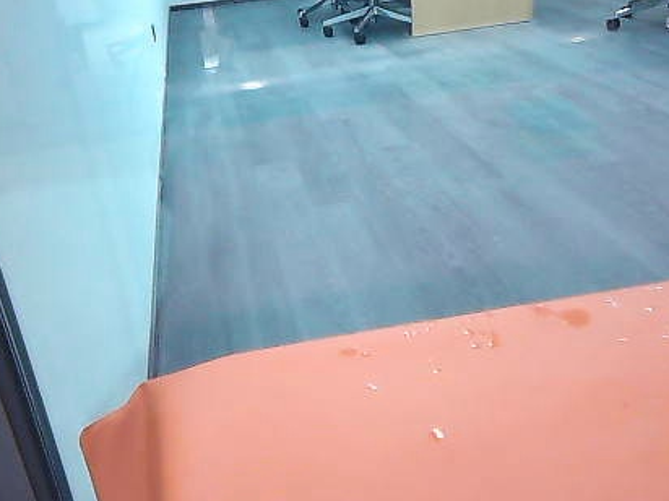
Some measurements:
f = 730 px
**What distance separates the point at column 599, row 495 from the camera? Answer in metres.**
0.449m

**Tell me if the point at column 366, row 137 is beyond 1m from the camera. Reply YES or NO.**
YES

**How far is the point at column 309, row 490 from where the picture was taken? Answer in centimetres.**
48.0cm

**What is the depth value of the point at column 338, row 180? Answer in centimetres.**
230.7cm

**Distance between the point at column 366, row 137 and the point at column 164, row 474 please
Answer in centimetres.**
222.9cm

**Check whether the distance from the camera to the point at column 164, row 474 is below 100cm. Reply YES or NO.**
YES

